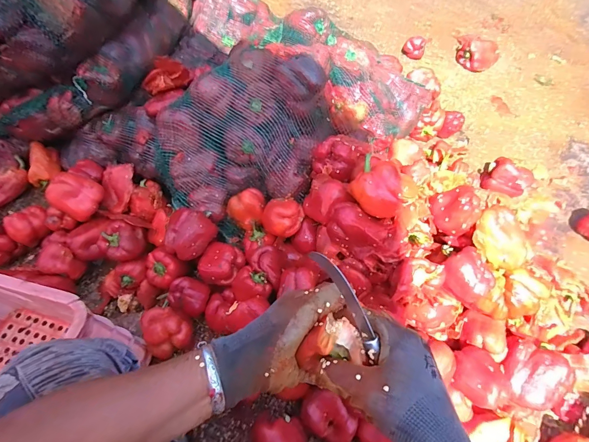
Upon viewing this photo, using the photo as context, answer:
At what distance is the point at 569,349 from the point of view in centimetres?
66.6

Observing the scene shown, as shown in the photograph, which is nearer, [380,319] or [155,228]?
[380,319]

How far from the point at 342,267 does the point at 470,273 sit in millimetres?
211

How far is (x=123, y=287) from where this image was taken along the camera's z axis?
28.52 inches

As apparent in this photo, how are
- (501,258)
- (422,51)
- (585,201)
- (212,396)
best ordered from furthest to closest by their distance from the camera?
(422,51) > (585,201) > (501,258) > (212,396)

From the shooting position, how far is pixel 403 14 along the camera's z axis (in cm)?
141.8

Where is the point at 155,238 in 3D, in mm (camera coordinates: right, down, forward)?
(-320, 40, 786)

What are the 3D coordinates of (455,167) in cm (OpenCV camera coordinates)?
(41.9, -13.8, 88.8)

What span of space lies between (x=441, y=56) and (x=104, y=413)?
144.6cm

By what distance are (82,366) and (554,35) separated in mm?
1818

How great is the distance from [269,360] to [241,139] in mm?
541

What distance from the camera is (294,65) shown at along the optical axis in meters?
0.68

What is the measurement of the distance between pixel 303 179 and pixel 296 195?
3.9 cm

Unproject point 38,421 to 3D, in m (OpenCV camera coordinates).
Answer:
(-0.181, 0.142, 0.242)

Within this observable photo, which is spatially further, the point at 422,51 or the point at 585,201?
the point at 422,51

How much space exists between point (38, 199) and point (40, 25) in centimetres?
44.4

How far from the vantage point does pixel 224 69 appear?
2.425ft

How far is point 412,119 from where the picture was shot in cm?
92.5

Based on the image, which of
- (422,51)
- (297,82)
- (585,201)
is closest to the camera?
(297,82)

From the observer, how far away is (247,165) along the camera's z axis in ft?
2.48

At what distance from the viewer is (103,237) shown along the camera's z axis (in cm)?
73.3

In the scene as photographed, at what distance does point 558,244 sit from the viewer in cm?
87.2

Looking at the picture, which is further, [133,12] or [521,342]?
[133,12]
